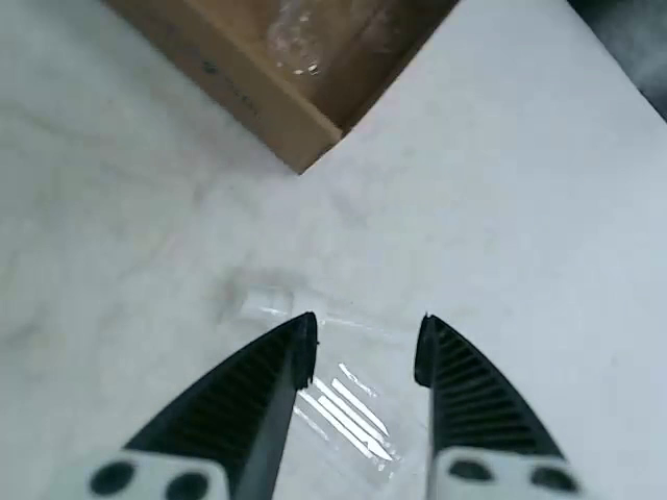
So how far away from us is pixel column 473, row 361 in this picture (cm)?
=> Pixel column 473, row 361 sits about 10.8 centimetres away.
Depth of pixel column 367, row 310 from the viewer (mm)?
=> The depth is 259 millimetres.
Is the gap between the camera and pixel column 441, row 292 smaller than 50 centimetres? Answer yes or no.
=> Yes.
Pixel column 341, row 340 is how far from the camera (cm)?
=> 24.9 centimetres or so.
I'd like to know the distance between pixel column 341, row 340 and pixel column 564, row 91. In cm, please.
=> Roughly 26.4 centimetres.
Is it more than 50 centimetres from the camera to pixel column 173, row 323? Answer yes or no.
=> No.
